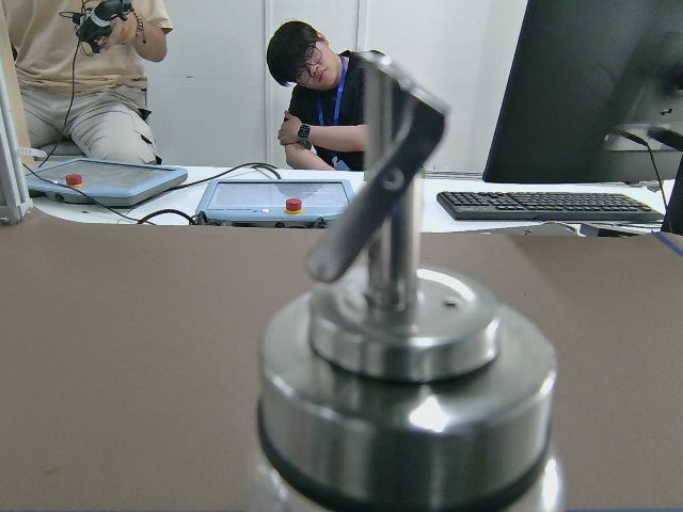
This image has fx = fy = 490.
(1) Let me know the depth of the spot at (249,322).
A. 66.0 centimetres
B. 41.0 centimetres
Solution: B
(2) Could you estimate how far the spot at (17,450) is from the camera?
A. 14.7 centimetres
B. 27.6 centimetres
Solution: B
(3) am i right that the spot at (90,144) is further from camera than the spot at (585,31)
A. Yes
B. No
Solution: A
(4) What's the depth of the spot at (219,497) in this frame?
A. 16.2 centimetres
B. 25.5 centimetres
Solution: B
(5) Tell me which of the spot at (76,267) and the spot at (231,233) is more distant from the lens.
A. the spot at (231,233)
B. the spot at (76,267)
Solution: A
